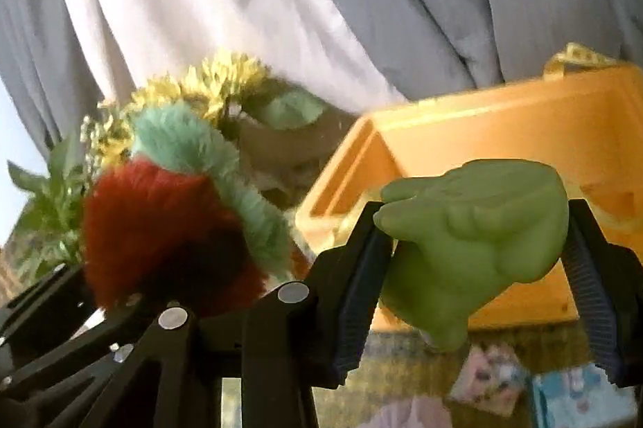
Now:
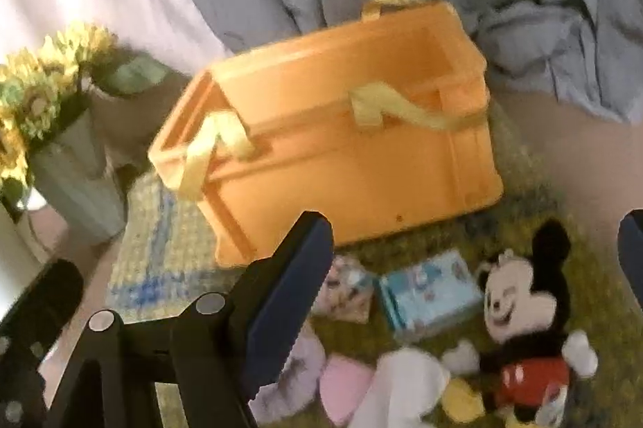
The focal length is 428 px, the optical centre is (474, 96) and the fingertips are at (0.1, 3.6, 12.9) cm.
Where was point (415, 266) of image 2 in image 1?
[574, 369]
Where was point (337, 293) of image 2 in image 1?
[485, 386]
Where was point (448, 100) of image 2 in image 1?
[641, 203]
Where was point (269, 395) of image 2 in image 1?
out of view
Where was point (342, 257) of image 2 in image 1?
[497, 348]
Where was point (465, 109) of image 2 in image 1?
out of view
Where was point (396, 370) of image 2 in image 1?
out of view
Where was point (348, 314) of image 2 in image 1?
[492, 406]
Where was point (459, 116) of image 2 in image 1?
out of view
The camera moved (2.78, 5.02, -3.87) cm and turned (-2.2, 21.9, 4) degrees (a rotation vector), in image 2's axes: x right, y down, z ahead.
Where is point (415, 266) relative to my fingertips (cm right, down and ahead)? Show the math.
In image 1: (574, 369)
Lens distortion: too large to triangulate
Estimated depth: about 30.6 cm
Right of the camera: about -4.5 cm
Down from the camera: about 12.9 cm
From the fingertips = (right, down, depth) - fingertips = (-4.5, 12.9, 30.6) - (0.1, 3.6, 12.9) = (-4.6, 9.3, 17.7) cm
Would the fingertips close on that exact spot? no
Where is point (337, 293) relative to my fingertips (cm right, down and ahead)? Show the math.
In image 1: (485, 386)
Lens distortion: too large to triangulate
Estimated depth: about 28.6 cm
Right of the camera: about -10.3 cm
Down from the camera: about 14.8 cm
From the fingertips = (right, down, depth) - fingertips = (-10.3, 14.8, 28.6) - (0.1, 3.6, 12.9) = (-10.4, 11.2, 15.7) cm
Would the fingertips close on that exact spot? no
